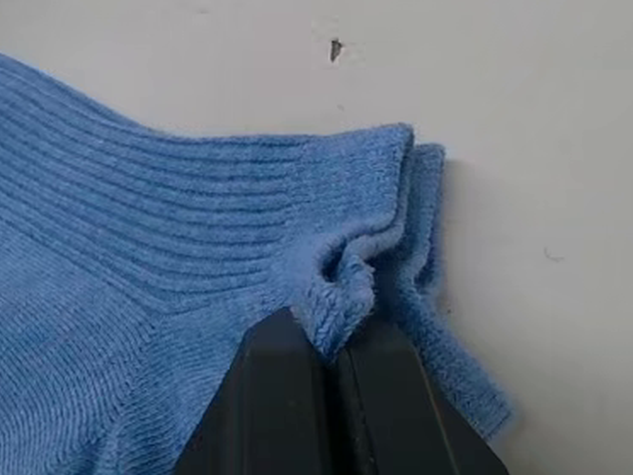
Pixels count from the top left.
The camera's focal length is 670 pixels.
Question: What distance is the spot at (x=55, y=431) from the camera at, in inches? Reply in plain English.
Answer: The spot at (x=55, y=431) sits about 4.1 inches away.

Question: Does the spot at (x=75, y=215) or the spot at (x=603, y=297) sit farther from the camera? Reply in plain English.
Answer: The spot at (x=75, y=215) lies farther out.

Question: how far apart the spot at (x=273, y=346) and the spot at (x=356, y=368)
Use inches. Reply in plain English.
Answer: That's roughly 0.4 inches.

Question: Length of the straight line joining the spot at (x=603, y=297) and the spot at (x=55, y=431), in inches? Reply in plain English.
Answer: Looks like 3.5 inches.

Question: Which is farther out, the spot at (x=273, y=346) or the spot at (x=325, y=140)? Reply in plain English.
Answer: Probably the spot at (x=325, y=140).

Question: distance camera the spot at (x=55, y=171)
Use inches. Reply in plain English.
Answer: Looks like 5.7 inches.

